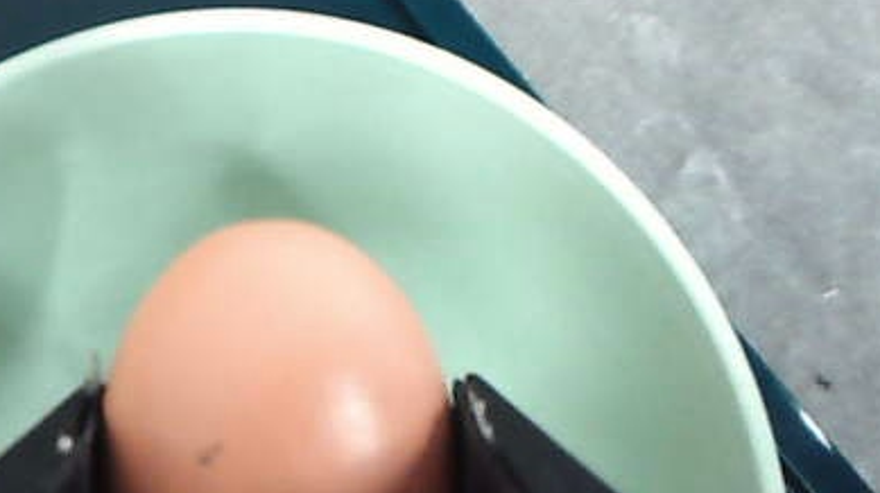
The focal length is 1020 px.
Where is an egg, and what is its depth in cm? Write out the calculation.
Position in the image: (279, 471)
Edges: (111, 470), (448, 461)
Apparent span = √((448 - 111)² + (470 - 461)²) = 337 px
Physical span ≈ 3.7 cm
Distance from the camera = focal length × physical span / apparent span = 1020 × 3.7 / 337 = 11.2 cm
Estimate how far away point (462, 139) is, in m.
0.152
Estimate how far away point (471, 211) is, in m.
0.160
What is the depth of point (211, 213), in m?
0.175
